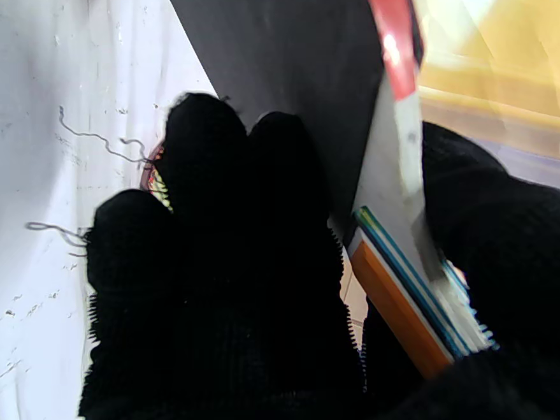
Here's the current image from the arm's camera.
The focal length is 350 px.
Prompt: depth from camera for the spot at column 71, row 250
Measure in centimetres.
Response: 26.6

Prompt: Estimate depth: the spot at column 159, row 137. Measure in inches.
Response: 13.2

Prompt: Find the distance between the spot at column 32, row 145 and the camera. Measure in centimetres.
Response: 21.2

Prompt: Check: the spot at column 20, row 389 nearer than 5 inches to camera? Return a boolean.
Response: False

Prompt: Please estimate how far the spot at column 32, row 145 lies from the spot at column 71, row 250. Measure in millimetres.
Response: 85

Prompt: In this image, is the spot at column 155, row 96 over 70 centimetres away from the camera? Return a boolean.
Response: False

